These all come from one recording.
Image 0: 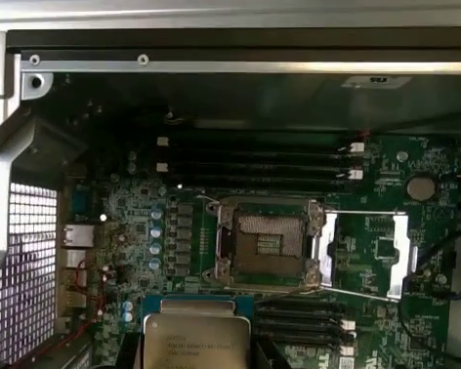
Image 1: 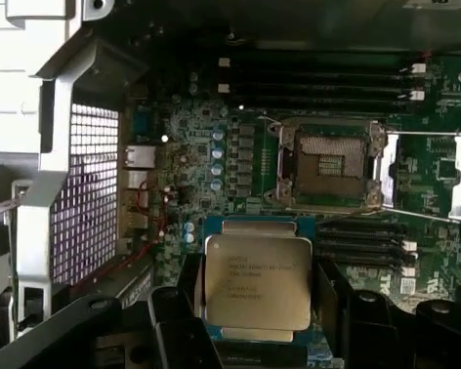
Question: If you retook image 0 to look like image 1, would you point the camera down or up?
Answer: down

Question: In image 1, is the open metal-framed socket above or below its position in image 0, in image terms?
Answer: above

